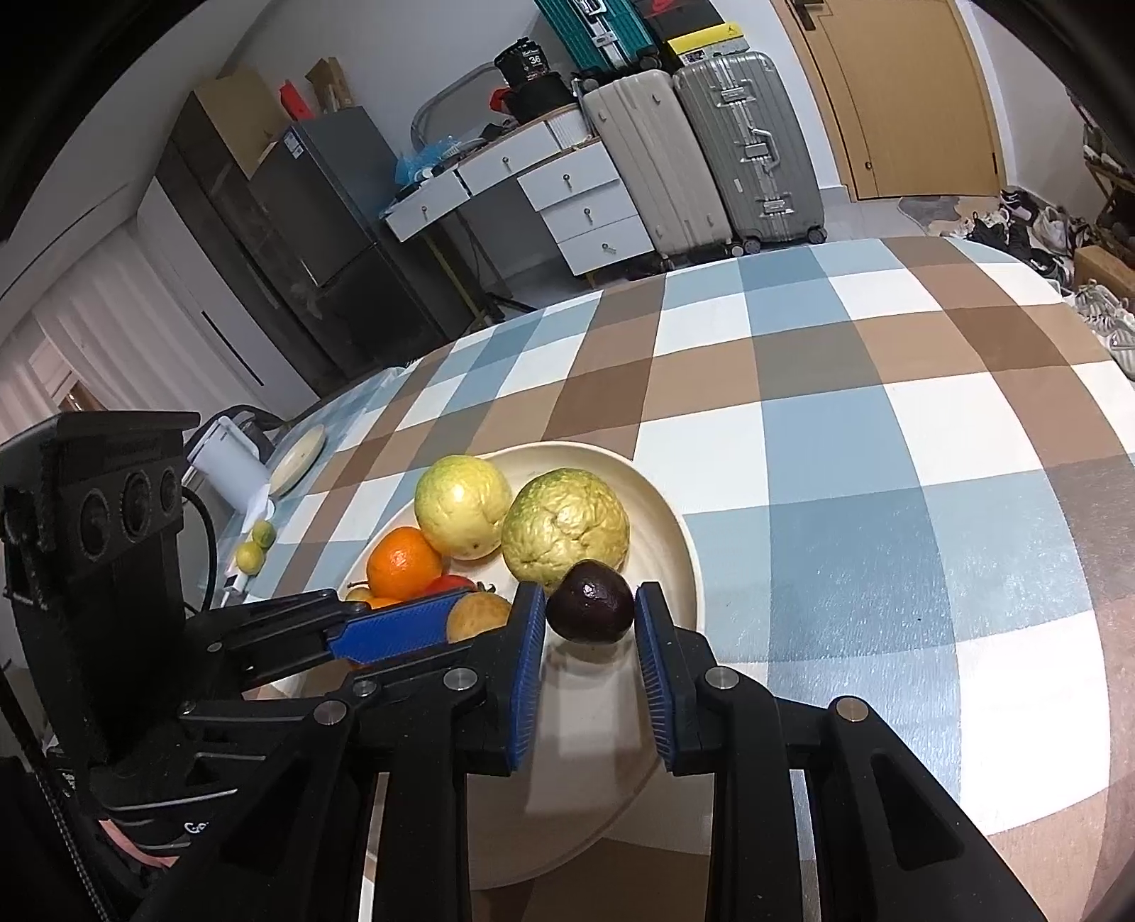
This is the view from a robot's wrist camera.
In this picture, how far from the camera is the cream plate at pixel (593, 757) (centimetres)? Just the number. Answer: 12.5
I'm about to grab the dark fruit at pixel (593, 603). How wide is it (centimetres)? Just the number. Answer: 2.4
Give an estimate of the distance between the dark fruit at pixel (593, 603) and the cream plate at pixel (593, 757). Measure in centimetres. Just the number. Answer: 5.6
